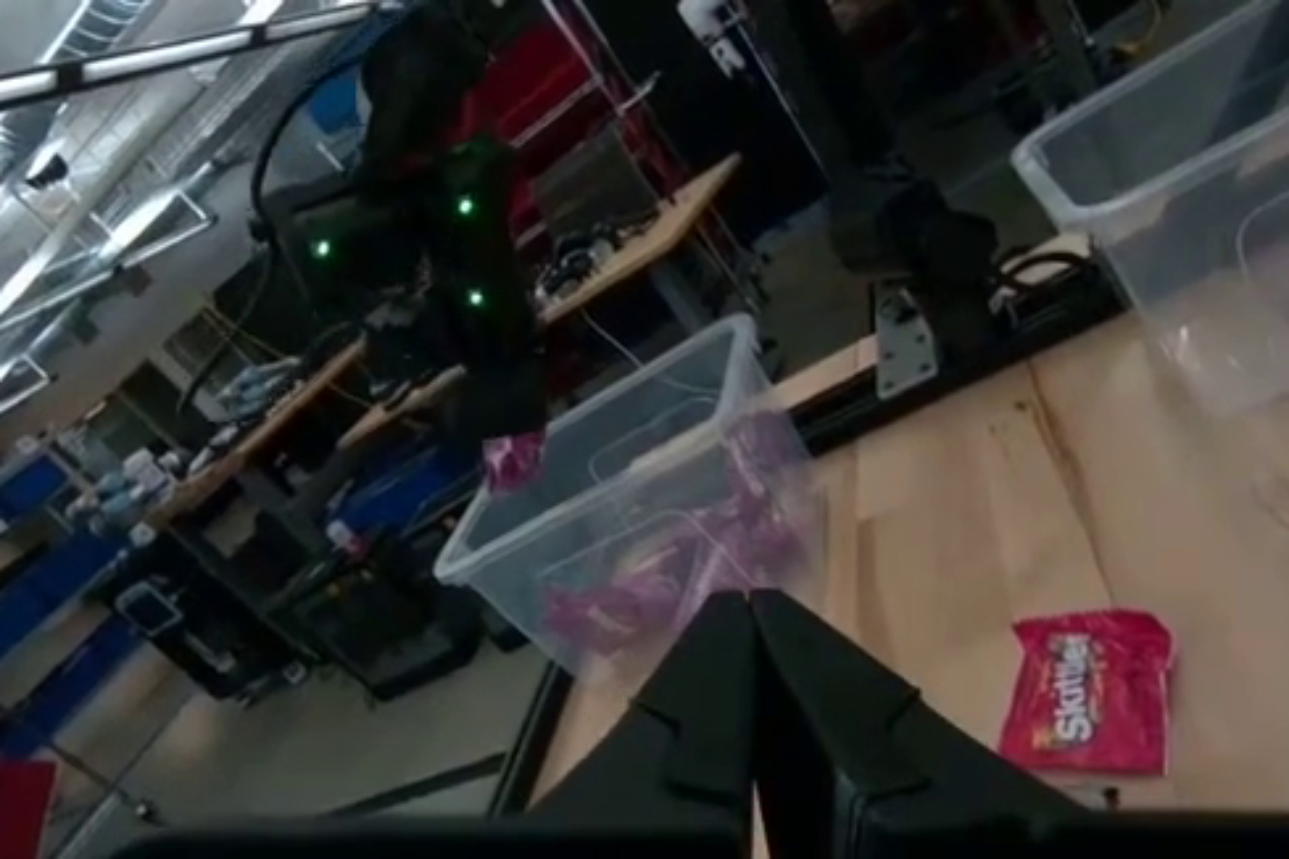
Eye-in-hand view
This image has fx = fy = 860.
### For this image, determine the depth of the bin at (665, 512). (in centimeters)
~54.2 cm

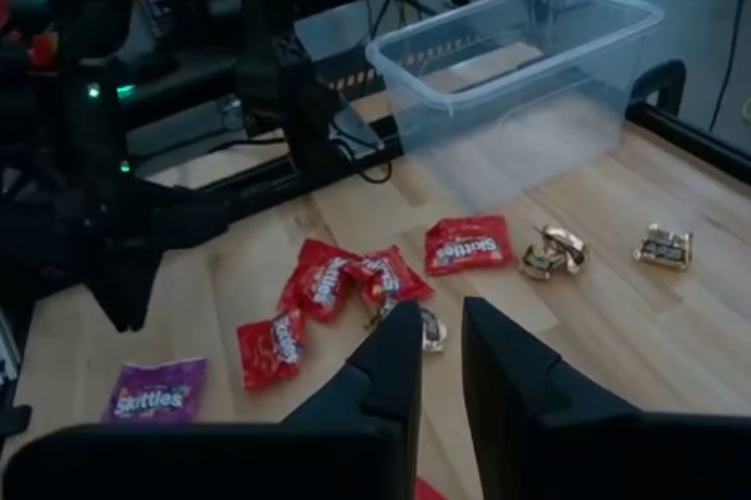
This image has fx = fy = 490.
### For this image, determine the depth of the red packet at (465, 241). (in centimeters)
~47.6 cm

